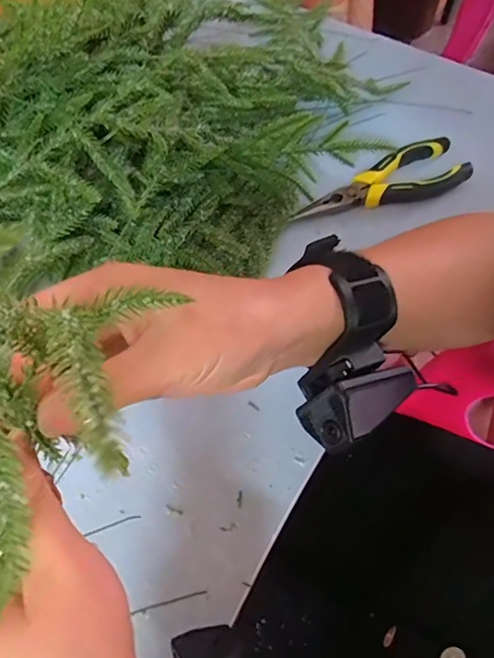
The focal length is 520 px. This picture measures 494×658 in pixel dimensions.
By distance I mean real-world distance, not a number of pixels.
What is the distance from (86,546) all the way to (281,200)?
318mm

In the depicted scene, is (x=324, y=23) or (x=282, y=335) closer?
(x=282, y=335)

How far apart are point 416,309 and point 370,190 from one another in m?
0.173

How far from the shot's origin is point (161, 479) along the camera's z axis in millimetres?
340

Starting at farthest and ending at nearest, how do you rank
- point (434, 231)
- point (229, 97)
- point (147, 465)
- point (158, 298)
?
point (229, 97), point (147, 465), point (434, 231), point (158, 298)

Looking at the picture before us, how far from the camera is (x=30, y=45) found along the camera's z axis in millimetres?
343

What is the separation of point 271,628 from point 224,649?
24.9 cm

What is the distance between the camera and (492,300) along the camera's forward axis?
0.297m

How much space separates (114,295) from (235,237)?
245 mm

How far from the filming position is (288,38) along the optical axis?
497 mm

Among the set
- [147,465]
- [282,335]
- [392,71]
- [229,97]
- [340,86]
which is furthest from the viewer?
[392,71]

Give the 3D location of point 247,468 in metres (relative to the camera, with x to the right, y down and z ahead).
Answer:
(0.000, 0.092, 0.342)

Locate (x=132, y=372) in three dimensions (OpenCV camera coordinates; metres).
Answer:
(-0.044, 0.017, 0.198)

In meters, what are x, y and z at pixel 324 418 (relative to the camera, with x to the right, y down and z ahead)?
(0.037, 0.042, 0.243)

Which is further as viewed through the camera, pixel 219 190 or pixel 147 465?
pixel 219 190

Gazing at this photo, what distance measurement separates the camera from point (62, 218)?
0.369 meters

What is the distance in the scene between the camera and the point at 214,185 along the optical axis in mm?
424

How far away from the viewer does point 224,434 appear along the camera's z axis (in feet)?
1.160

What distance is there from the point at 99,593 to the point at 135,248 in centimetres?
26.7

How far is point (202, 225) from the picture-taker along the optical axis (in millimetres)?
411

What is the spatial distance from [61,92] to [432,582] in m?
0.507

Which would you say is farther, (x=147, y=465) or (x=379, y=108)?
(x=379, y=108)

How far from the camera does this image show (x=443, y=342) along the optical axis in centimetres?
31.6
